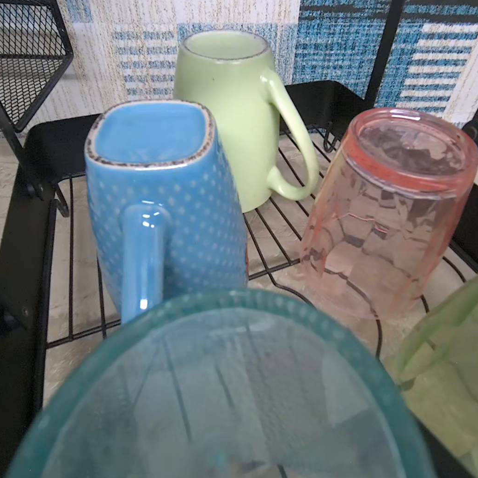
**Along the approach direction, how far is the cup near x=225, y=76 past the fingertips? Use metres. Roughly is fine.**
0.13 metres.

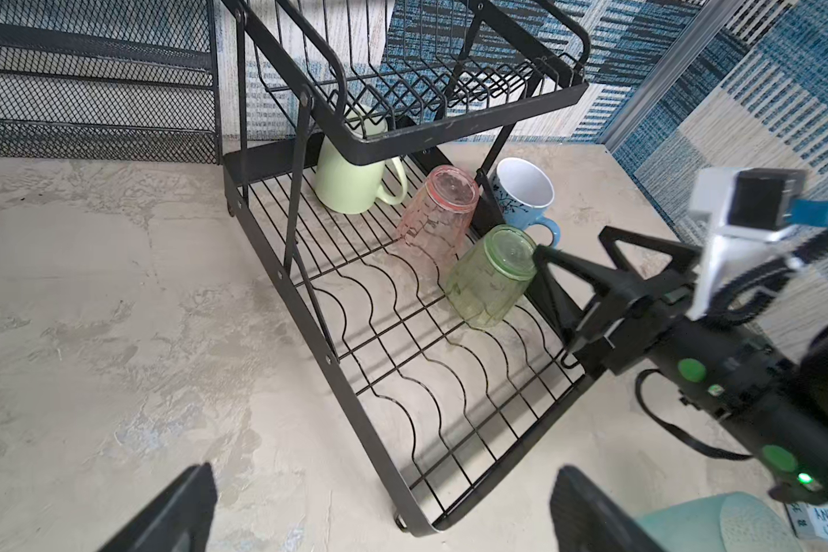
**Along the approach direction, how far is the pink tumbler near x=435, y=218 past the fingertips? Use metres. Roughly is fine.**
0.36 metres.

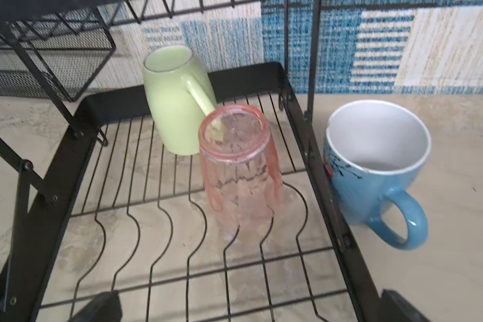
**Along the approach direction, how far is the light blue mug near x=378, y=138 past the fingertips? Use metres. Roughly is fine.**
0.18 metres.

